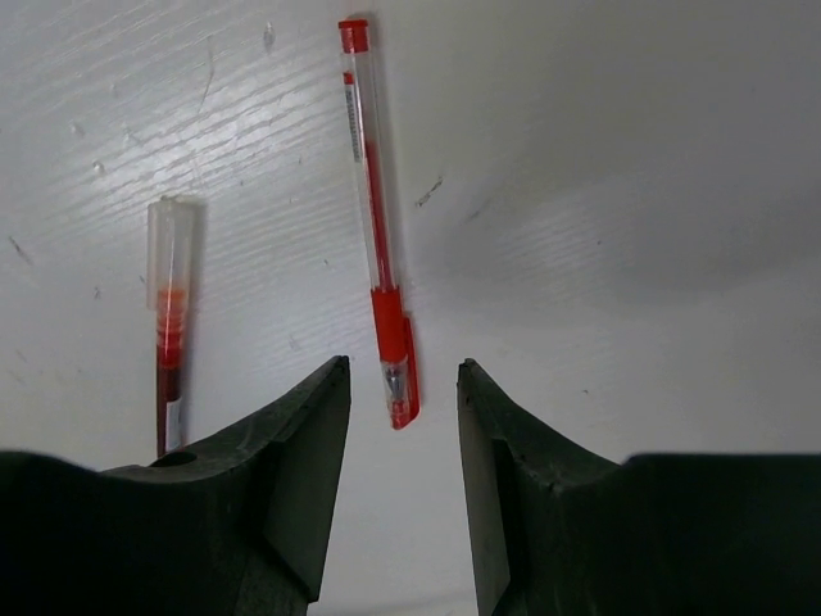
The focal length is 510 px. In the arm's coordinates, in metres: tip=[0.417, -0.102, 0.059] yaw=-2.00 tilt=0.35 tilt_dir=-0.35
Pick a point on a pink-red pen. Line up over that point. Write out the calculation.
Pink-red pen: pixel (394, 334)
Where the gripper would land: (410, 299)
Offset right in the picture: about -0.006 m
Offset up in the picture: about -0.011 m
Picture right, in the arm's axes = (cos(yaw), sin(yaw)) = (cos(-2.00), sin(-2.00)) = (-0.416, -0.909)
Picture up, in the arm's axes = (-sin(yaw), cos(yaw)) = (0.909, -0.416)
Move = offset right * picture right + offset up * picture up = -0.006 * (-0.416, -0.909) + (-0.011) * (0.909, -0.416) = (-0.008, 0.010) m
Goal = tip + move = (0.417, -0.102) + (-0.008, 0.010) = (0.409, -0.092) m
Distance to move = sqrt((-0.008)^2 + 0.010^2) = 0.013 m
Lined up before moving (within 0.02 m)? 0.013 < 0.02, so yes
